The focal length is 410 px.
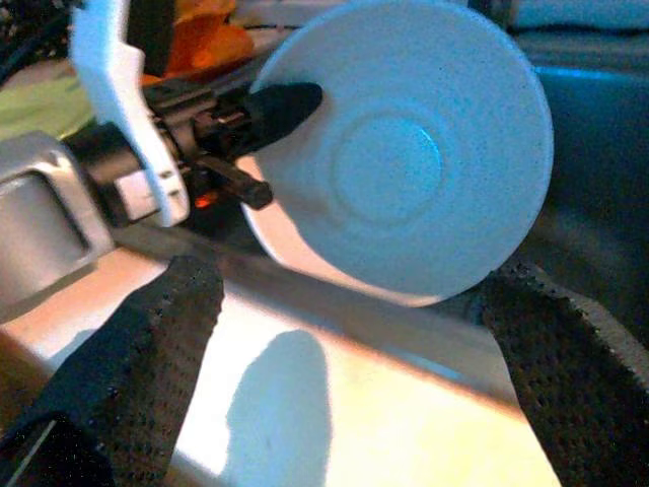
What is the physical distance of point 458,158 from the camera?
0.247 metres

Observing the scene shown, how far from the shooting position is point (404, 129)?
255 millimetres

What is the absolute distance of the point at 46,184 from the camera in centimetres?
15.8

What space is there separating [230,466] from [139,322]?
0.099m

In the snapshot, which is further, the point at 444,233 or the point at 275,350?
the point at 444,233

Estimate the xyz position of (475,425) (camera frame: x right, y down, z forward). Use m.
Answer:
(0.054, 0.065, 0.141)

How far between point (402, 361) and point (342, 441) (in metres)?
0.039

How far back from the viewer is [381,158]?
0.263 m

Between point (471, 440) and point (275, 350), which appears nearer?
point (471, 440)

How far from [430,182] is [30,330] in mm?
233

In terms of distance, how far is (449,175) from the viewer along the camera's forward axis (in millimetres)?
251

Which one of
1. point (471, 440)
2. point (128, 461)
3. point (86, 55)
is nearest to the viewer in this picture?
point (128, 461)

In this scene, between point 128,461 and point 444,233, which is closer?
point 128,461

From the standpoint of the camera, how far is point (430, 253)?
252 mm

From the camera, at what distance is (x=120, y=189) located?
17.5cm

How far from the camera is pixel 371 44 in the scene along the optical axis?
0.756ft

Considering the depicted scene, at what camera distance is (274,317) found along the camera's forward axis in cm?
18.7

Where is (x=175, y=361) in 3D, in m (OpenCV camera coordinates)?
(-0.027, 0.023, 0.075)

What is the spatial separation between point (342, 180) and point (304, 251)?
0.174 feet

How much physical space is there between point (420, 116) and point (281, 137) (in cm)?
8.6

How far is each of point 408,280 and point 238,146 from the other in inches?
5.02

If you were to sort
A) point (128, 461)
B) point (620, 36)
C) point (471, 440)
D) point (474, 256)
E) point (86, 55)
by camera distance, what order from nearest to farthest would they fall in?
point (128, 461), point (471, 440), point (86, 55), point (474, 256), point (620, 36)

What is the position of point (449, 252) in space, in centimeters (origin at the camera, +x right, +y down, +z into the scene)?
(7.8, 0.8, 24.7)
